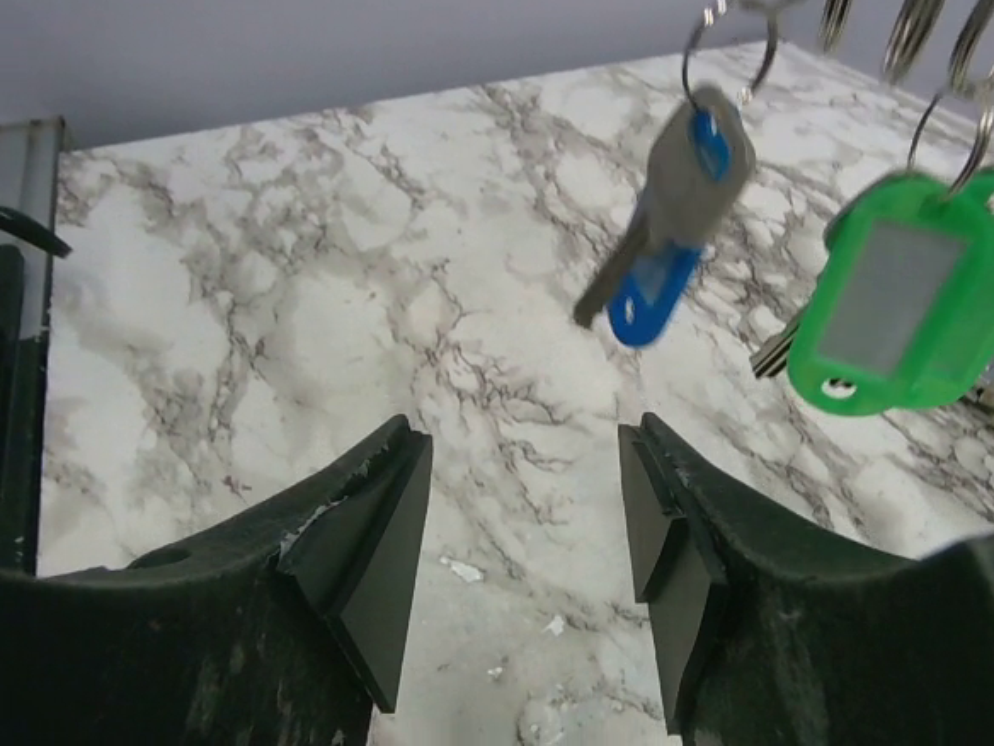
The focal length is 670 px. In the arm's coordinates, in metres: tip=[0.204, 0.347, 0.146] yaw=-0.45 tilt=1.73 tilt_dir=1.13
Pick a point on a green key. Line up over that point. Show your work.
Green key: pixel (931, 276)
Where the gripper would land: (515, 682)
Gap right in the picture ~ 0.066 m
Gap up in the picture ~ -0.011 m, ignoring height (the point only appears above the landing spot because of the viewpoint)
Picture right, in the arm's axes = (cos(yaw), sin(yaw)) = (cos(-0.45), sin(-0.45)) = (0.900, -0.435)
Picture up, in the arm's axes = (-sin(yaw), cos(yaw)) = (0.435, 0.900)
Move = gap right * picture right + gap up * picture up = 0.066 * (0.900, -0.435) + (-0.011) * (0.435, 0.900) = (0.055, -0.039) m
Target = tip + move = (0.204, 0.347) + (0.055, -0.039) = (0.259, 0.308) m
Distance to move = sqrt(0.055**2 + (-0.039)**2) = 0.067 m
Lined up to begin with (within 0.02 m)? 0.067 >= 0.02, so no
